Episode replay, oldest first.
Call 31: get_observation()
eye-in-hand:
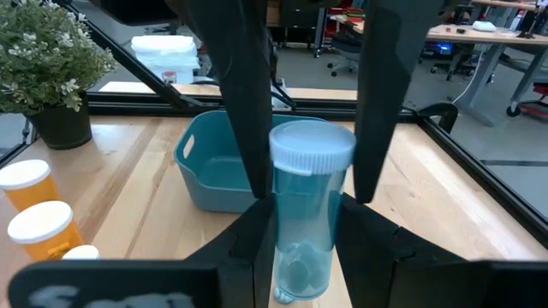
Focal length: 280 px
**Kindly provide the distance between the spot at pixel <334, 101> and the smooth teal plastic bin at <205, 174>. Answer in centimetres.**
35.5 centimetres.

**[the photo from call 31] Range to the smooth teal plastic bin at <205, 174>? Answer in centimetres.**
40.6 centimetres.

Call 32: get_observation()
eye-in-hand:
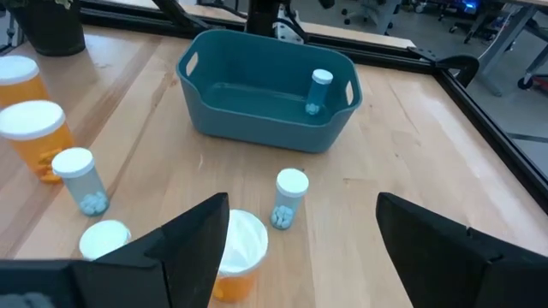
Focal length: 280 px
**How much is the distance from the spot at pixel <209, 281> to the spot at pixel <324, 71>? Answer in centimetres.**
32.7 centimetres.

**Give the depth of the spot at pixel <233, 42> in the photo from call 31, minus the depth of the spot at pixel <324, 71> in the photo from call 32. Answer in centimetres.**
-28.4 centimetres.

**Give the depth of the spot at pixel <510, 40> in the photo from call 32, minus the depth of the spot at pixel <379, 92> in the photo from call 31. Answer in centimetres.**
247.9 centimetres.

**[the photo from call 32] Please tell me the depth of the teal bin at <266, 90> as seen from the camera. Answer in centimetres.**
41.5 centimetres.

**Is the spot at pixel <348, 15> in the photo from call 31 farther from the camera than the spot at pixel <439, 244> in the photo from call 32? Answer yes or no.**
Yes.

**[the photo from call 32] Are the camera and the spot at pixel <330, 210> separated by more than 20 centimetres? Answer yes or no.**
Yes.

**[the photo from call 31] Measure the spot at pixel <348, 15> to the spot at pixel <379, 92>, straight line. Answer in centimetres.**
283.2 centimetres.

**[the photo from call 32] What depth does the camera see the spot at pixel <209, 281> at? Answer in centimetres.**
8.4 centimetres.

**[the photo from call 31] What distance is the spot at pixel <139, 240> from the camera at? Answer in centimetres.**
30.9 centimetres.

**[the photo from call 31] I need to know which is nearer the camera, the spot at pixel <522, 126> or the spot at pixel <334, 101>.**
The spot at pixel <334, 101>.

